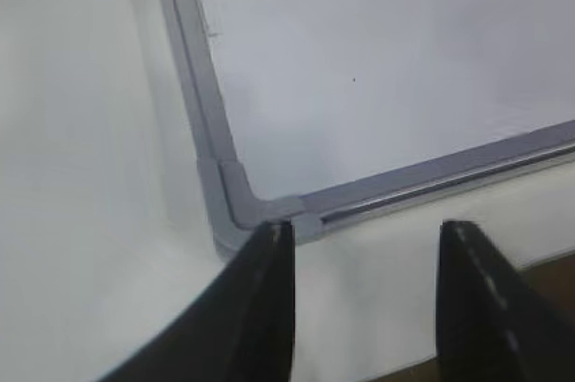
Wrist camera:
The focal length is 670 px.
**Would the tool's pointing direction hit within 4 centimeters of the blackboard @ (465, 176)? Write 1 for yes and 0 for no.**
0

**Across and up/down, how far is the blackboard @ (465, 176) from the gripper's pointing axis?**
5.0 centimeters to the right / 8.0 centimeters down

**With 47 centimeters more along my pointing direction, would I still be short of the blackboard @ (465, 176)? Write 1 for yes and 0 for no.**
0

